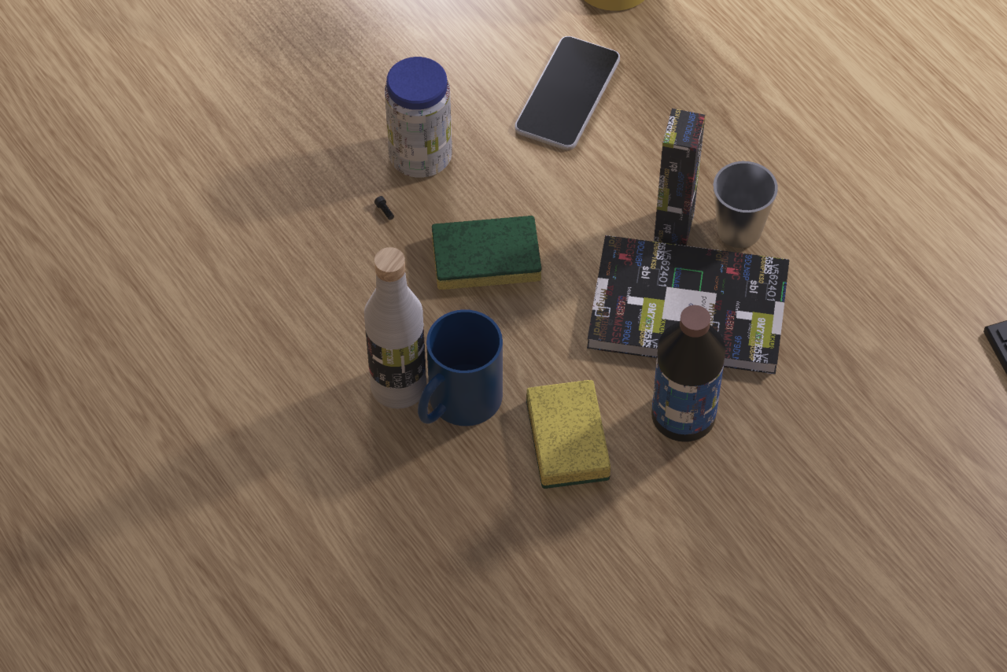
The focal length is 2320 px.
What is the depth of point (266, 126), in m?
2.673
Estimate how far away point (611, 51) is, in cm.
272.4
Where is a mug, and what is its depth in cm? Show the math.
Location: (462, 352)
Endpoints: (458, 425), (466, 309)
Size in pixels = √((466 − 458)² + (425 − 309)²) = 116 px
Real size ≈ 12.6 cm
Distance from the camera = focal length × real size ÷ size in pixels = 2320 × 12.6 ÷ 116 = 252.0 cm
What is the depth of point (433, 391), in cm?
237.4
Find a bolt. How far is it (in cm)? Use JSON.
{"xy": [384, 207], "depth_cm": 259.6}
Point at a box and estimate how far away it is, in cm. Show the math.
Location: (679, 176)
Endpoints: (659, 174), (697, 179)
Size in pixels = √((697 − 659)² + (179 − 174)²) = 38 px
Real size ≈ 4.0 cm
Distance from the camera = focal length × real size ÷ size in pixels = 2320 × 4.0 ÷ 38 = 244.2 cm
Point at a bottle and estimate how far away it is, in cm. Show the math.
Location: (395, 334)
Endpoints: (365, 329), (423, 326)
Size in pixels = √((423 − 365)² + (329 − 326)²) = 58 px
Real size ≈ 5.9 cm
Distance from the camera = focal length × real size ÷ size in pixels = 2320 × 5.9 ÷ 58 = 236.0 cm
